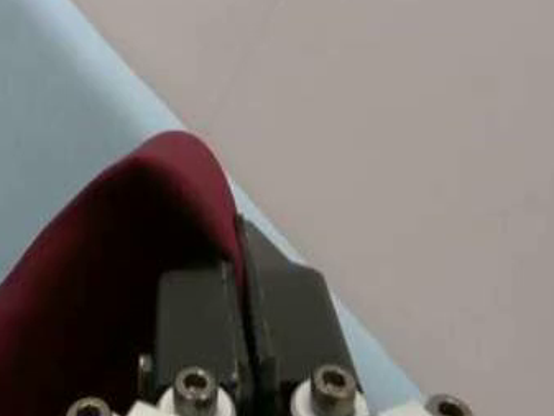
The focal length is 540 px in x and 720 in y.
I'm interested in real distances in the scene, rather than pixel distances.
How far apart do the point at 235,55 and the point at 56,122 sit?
10.88 inches

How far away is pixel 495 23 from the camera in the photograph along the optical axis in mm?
728

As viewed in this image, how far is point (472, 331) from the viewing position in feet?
2.362

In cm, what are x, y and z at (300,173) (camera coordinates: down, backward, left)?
(-3.6, -78.8, -2.8)

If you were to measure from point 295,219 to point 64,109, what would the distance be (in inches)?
13.76

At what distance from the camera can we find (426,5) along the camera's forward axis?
75.1cm

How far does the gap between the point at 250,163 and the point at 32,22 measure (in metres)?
0.363

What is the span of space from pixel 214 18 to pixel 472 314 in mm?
479

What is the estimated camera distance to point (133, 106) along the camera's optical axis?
0.734 metres

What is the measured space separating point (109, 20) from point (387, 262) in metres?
0.535

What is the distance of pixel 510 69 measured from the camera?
722 mm

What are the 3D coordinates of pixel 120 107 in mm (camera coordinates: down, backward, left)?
(-105, -727, 218)

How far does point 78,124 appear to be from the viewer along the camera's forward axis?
724mm

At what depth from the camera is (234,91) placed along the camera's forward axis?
820mm

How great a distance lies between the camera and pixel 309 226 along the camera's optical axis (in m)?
0.781

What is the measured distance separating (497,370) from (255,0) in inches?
19.61

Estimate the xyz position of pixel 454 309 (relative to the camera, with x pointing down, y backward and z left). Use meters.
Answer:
(0.099, -0.727, -0.220)

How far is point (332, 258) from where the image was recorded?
769 millimetres
